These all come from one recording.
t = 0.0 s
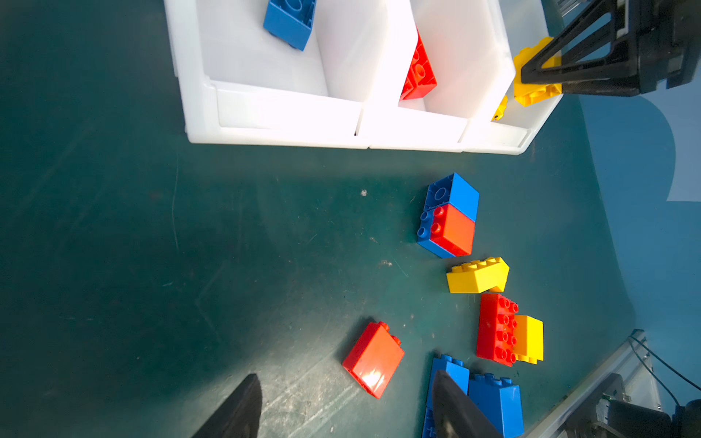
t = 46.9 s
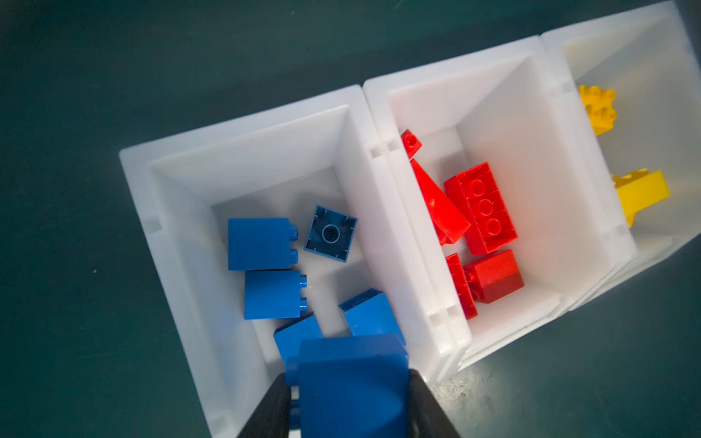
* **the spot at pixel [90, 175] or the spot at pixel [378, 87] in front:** spot at pixel [378, 87]
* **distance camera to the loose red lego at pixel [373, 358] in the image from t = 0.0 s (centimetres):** 18
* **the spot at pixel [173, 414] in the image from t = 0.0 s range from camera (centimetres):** 13
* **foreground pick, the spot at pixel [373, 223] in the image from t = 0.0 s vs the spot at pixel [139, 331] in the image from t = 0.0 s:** spot at pixel [139, 331] in the image from t = 0.0 s
